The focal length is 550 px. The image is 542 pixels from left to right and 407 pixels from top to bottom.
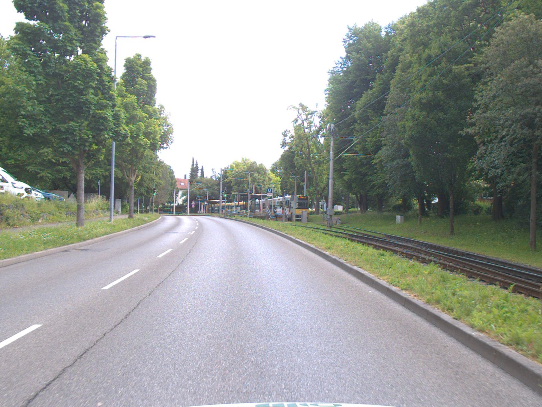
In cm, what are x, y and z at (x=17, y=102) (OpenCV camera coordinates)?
(-966, -365, 2080)

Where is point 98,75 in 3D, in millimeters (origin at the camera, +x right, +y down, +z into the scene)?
(-7144, -5061, 22626)

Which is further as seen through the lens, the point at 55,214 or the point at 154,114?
the point at 154,114

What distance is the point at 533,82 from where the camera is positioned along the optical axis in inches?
851

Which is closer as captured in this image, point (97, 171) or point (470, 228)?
point (470, 228)

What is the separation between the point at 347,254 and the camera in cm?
1467

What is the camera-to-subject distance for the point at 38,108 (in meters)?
21.7

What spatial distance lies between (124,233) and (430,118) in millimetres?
18220

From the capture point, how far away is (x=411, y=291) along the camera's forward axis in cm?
871

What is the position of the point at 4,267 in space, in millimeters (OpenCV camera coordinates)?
(-6280, 1430, 12890)

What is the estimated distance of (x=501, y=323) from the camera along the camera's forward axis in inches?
243

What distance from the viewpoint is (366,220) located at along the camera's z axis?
56.2 metres

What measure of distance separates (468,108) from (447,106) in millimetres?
1319

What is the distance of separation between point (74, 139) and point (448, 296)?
17907 mm

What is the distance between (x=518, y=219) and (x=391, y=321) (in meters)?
28.9

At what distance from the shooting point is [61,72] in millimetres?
22116

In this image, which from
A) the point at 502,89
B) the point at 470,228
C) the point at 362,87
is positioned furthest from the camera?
the point at 362,87

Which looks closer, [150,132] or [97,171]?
[150,132]

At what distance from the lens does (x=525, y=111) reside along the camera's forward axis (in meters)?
21.7

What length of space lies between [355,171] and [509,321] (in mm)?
52043

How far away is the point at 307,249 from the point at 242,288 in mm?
8889

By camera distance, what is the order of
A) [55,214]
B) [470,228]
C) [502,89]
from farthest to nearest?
[470,228] > [55,214] > [502,89]

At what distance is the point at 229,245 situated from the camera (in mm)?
20080
